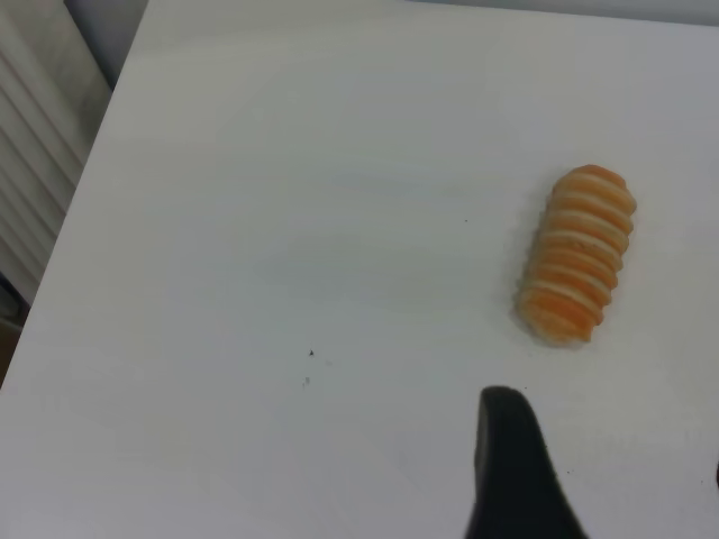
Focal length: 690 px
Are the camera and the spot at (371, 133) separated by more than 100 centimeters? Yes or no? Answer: No
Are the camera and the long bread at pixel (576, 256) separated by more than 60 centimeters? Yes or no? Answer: No
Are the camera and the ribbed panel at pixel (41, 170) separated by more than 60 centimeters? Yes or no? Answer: Yes
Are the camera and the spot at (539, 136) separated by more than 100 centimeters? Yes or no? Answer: No
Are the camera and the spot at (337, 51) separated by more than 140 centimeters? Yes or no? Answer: No
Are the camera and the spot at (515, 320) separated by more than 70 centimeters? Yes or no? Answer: No
